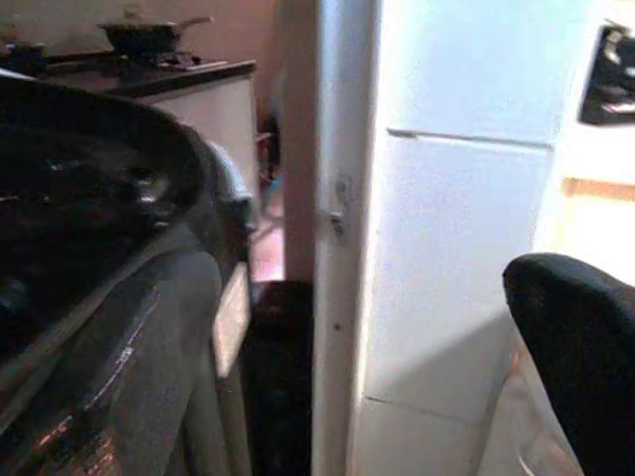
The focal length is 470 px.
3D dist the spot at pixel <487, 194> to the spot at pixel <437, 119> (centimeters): 7
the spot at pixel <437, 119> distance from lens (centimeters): 34
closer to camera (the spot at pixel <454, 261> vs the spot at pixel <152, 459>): spot at pixel <152, 459>
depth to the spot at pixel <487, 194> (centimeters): 36
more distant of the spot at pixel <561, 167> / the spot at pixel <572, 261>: spot at pixel <561, 167>
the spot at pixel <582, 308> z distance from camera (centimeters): 7
